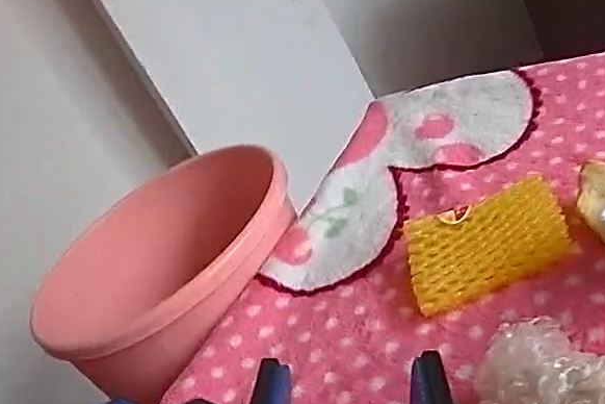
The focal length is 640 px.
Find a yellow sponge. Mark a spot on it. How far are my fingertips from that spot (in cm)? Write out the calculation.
Where the fingertips would meet: at (353, 386), depth ≈ 12.9 cm
Yellow sponge: at (474, 250), depth ≈ 30.3 cm
Ahead = object depth - fingertip depth = 30.3 - 12.9 = 17.4 cm
Right of the fingertips ≈ 6.0 cm
Down from the fingertips ≈ -1.7 cm
Total distance = √(ahead² + right² + down²) = √(17.4² + 6.0² + (-1.7)²) = 18.5 cm
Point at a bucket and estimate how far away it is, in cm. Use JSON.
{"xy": [150, 278], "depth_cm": 56.1}
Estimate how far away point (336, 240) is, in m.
0.393
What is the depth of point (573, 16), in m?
0.873
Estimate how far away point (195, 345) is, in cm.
37.8
